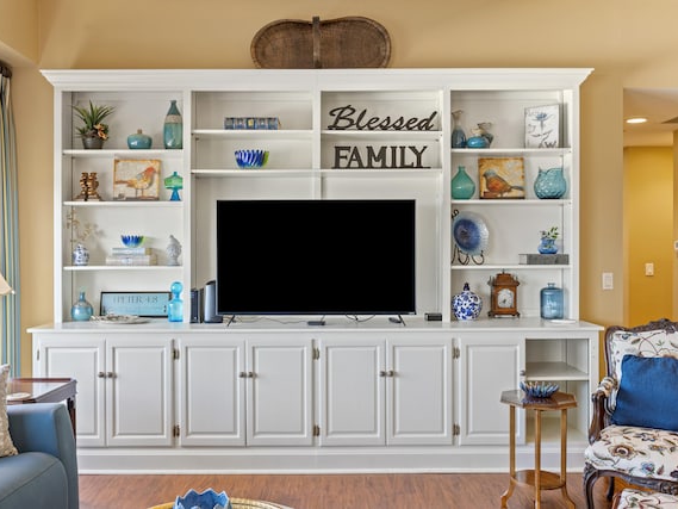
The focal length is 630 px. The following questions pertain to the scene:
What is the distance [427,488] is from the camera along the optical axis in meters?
3.56

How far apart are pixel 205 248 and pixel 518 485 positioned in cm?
243

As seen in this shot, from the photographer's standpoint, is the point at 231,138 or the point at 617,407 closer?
the point at 617,407

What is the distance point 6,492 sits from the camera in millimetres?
2260

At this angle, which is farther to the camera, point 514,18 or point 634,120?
point 634,120

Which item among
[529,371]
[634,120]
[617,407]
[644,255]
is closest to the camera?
[617,407]

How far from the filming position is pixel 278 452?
377 centimetres

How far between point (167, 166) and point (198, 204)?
332mm

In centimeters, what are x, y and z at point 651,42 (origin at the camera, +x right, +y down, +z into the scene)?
(210, -143, 430)

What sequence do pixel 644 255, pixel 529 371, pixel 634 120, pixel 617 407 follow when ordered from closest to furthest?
pixel 617 407 → pixel 529 371 → pixel 634 120 → pixel 644 255

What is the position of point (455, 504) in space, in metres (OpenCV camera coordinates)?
(0.61, 1.31, 3.34)

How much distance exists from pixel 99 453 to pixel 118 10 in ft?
9.43

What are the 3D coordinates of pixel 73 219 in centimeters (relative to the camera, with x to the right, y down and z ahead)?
(-180, -23, 425)

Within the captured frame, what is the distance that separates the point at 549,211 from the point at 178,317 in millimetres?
2581

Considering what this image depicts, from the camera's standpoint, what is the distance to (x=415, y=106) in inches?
169

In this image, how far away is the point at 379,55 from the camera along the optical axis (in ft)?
13.8

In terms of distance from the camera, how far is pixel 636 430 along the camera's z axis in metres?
3.03

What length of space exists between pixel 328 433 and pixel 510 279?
62.0 inches

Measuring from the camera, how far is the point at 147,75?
395cm

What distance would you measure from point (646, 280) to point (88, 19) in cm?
626

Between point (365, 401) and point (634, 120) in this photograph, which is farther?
point (634, 120)

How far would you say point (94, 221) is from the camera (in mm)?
4287

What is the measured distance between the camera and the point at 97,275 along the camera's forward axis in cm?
430
